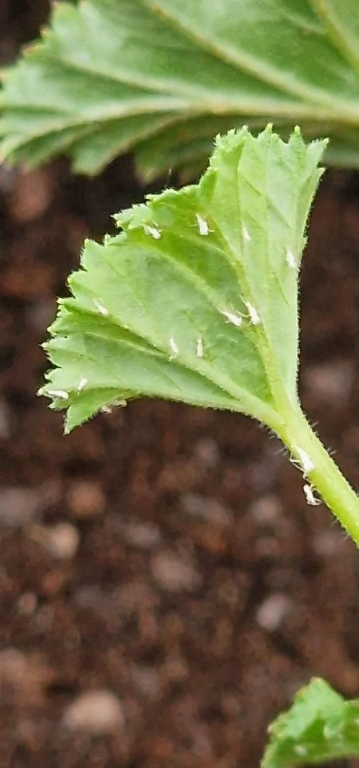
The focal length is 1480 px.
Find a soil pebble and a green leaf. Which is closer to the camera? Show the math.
Soil pebble: pixel (94, 713), depth ~ 18.3 cm
Green leaf: pixel (194, 290), depth ~ 11.1 cm
Compare the depths: 11.1 < 18.3
Closer to the camera: green leaf
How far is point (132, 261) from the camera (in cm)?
11.0
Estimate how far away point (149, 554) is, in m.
0.190
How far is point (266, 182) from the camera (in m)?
0.109
